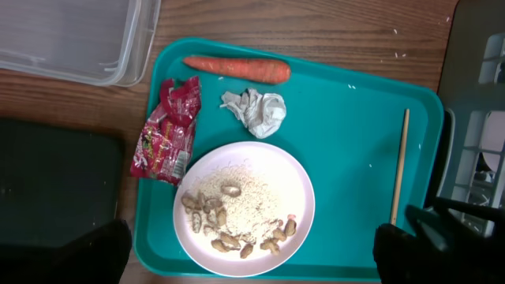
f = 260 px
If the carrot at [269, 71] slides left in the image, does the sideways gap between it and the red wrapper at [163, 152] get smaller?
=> Yes.
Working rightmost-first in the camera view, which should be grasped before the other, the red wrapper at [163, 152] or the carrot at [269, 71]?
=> The carrot.
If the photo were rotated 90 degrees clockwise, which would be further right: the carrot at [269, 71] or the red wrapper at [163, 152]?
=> The carrot.
